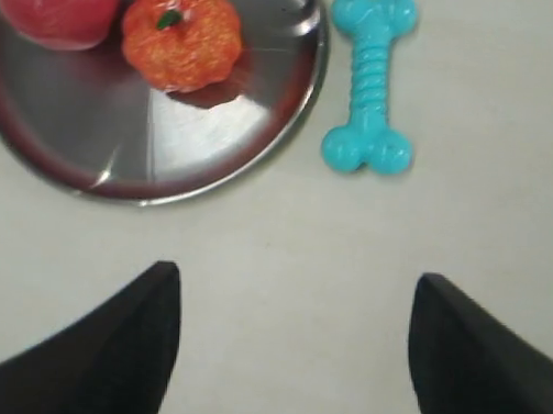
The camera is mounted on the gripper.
### how far apart the turquoise bone at [369, 78] and the plate at [77, 150]
1. 2 inches
2. 5 inches
3. 3 inches
4. 9 inches
4

### How far from the camera would you say the turquoise bone at [369, 78] is?
1. 5 inches
2. 3 inches
3. 8 inches
4. 14 inches
4

### Camera-to-plate at [77, 150] range?
1. 7 inches
2. 34 inches
3. 3 inches
4. 16 inches
4

### What's the camera's distance to point [354, 18]?
1. 25 inches
2. 15 inches
2

### Depth of point [273, 356] from the viewer?
1. 23 inches
2. 14 inches
2

### Camera distance of point [202, 298]?
1. 7 inches
2. 15 inches
2

### How far does point [188, 21] lie from the point of view of this shot?
1. 14 inches
2. 8 inches
1

### Guess how far point [223, 377] is from the lens.
1. 5 inches
2. 14 inches
3. 8 inches
2

